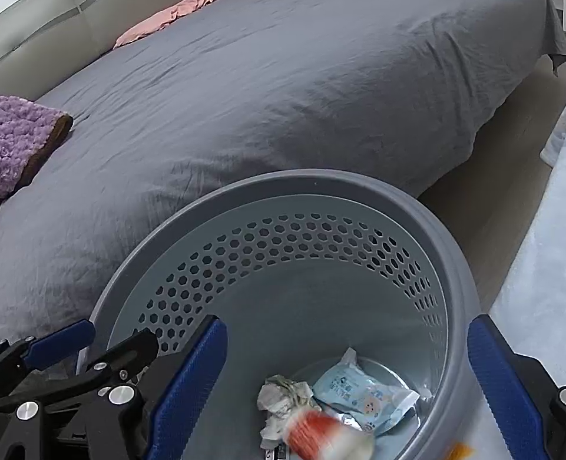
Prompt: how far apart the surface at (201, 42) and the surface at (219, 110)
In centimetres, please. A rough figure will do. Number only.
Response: 50

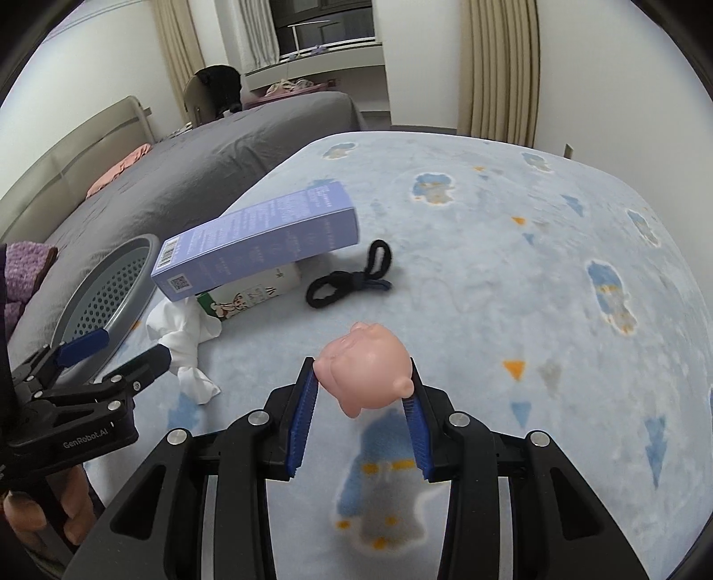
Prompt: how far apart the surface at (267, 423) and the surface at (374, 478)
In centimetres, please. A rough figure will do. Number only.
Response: 8

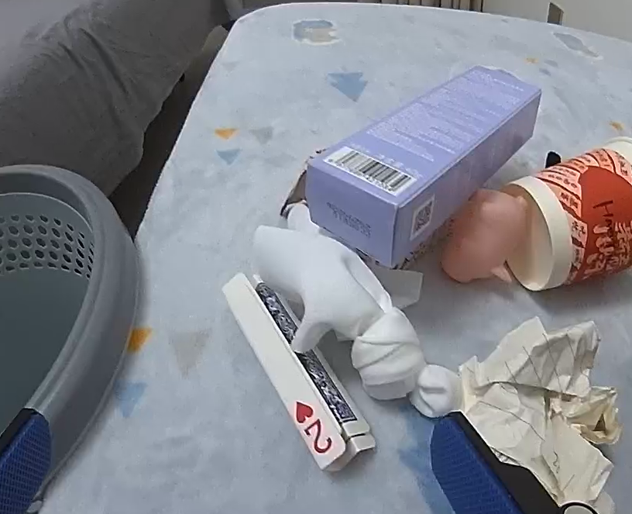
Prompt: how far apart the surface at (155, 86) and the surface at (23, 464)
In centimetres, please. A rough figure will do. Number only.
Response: 86

